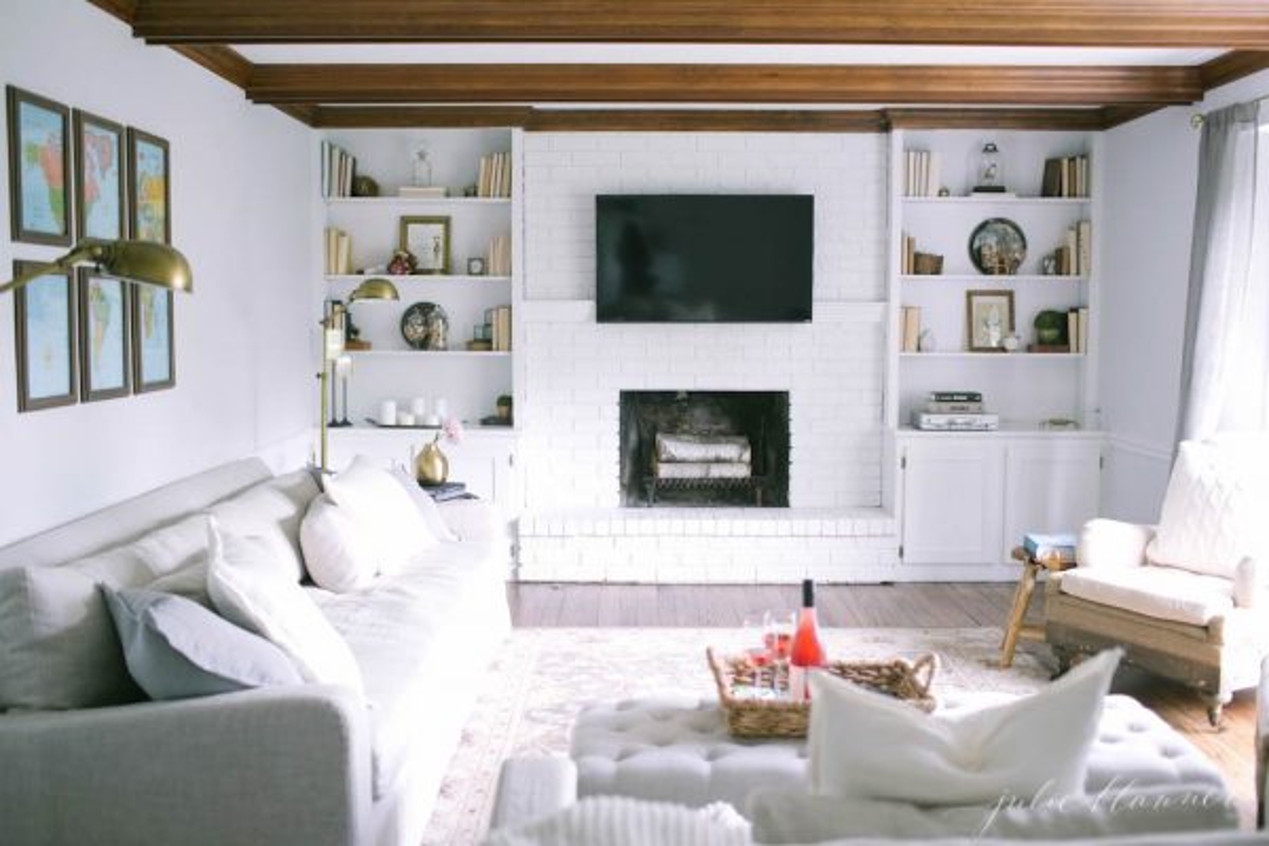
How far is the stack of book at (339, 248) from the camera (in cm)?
716.0
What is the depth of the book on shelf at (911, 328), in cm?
718.8
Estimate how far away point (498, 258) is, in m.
7.164
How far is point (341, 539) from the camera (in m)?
4.469
